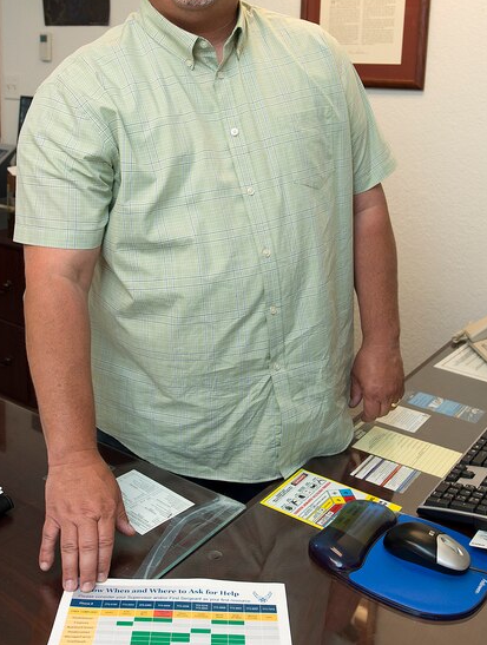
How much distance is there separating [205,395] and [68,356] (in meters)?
0.26

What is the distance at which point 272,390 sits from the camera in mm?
1316

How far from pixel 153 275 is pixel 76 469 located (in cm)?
34

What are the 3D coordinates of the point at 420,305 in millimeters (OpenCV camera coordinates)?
(608, -58, 2601)

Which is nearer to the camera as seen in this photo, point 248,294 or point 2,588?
point 2,588

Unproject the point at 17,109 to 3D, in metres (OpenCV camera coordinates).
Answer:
(-1.15, -1.08, 3.72)

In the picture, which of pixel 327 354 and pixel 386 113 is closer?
pixel 327 354

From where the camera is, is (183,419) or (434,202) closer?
(183,419)

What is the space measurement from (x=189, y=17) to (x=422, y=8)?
1315mm

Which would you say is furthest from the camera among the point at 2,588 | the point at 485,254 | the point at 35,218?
the point at 485,254

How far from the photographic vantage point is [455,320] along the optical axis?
8.28ft

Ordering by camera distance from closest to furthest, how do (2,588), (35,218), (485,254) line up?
(2,588) < (35,218) < (485,254)

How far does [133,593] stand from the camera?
3.17 ft

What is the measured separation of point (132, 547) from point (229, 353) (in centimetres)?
36

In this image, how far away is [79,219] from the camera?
1.18 meters

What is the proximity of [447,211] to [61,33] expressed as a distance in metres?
2.04

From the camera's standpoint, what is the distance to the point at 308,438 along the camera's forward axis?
52.8 inches

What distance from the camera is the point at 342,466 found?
1334 mm

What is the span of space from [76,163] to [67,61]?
0.22 meters

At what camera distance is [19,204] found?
1213 millimetres

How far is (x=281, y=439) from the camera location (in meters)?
1.32

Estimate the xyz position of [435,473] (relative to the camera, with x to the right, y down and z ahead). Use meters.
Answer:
(0.33, 0.26, 1.31)

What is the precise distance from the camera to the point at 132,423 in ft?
4.47
